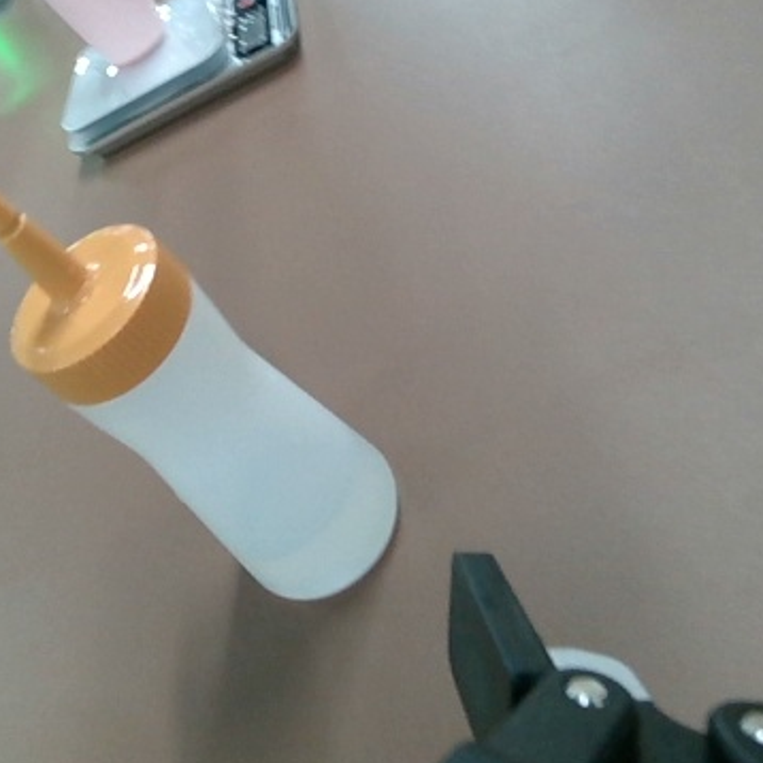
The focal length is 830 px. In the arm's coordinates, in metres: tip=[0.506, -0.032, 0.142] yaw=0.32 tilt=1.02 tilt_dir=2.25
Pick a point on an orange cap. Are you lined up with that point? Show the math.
Orange cap: at (101, 318)
Going straight down, the gripper lands at: (471, 758)
Gap right in the image ≈ -0.032 m
Gap up in the image ≈ 0.075 m
Image right, in the arm's axes = (cos(yaw), sin(yaw)) = (cos(0.32), sin(0.32)) = (0.949, 0.315)
Image up, in the arm's axes = (-sin(yaw), cos(yaw)) = (-0.315, 0.949)
Move = gap right · image right + gap up · image up = -0.032 · (0.949, 0.315) + 0.075 · (-0.315, 0.949) = (-0.054, 0.061) m
New position = tip + move = (0.506, -0.032) + (-0.054, 0.061) = (0.452, 0.029) m
Length of the move = √((-0.054)² + 0.061²) = 0.081 m
Lined up (within 0.02 m)? 0.081 ≥ 0.02, so no
